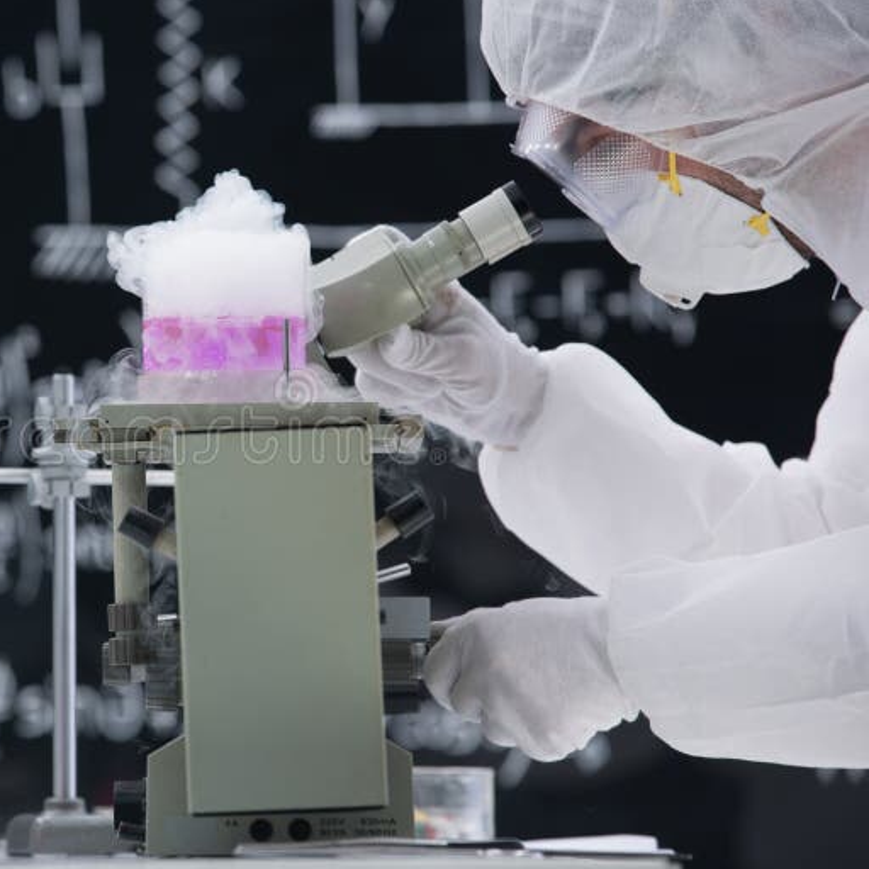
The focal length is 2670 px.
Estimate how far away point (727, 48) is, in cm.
168.5
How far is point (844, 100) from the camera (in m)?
1.701
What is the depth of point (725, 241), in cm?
186.8
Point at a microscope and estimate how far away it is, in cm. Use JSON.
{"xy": [279, 576], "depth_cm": 147.3}
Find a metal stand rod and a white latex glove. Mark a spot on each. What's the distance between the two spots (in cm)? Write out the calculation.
Metal stand rod: at (63, 649), depth ≈ 190.7 cm
White latex glove: at (530, 674), depth ≈ 162.1 cm
Difference across the image ≈ 29.7 cm
Depth difference = 190.7 - 162.1 = 28.6 cm
Straight-line distance = √(difference across the image² + depth difference²) = √(29.7² + 28.6²) = 41.2 cm
